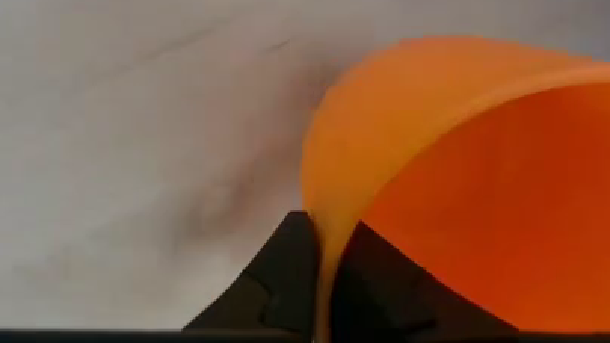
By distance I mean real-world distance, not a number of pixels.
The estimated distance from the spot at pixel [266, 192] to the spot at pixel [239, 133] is 2.8 cm.
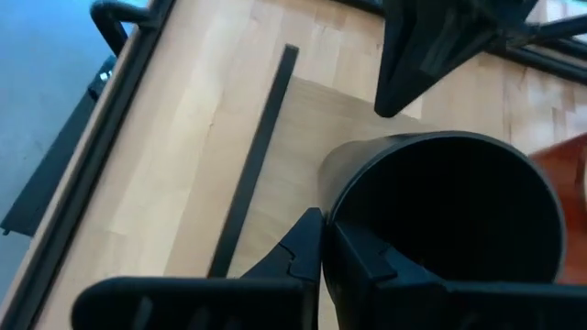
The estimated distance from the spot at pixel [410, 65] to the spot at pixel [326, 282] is 13.9 cm.
